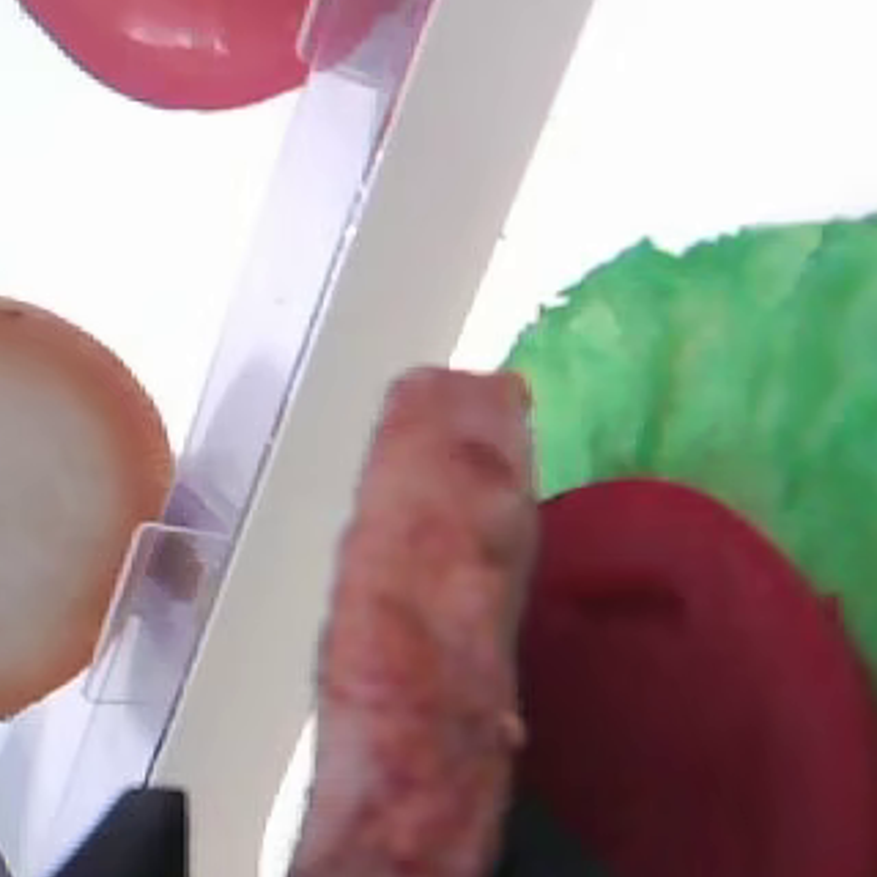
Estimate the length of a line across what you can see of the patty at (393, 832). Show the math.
Physical size ≈ 1.5 cm
Edge pixels: (304, 816), (498, 852)
Size in the image = √((498 - 304)² + (852 - 816)²) = 197 px
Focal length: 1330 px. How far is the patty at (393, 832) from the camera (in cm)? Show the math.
Distance from the camera = focal length · physical size / size in the image = 1330 · 1.5 / 197 = 10.1 cm
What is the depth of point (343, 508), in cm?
24.0
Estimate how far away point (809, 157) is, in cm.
17.7
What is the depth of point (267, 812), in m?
0.261
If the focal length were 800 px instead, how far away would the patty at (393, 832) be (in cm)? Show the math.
Distance from the camera = focal length · physical size / size in the image = 800 · 1.5 / 197 = 6.1 cm
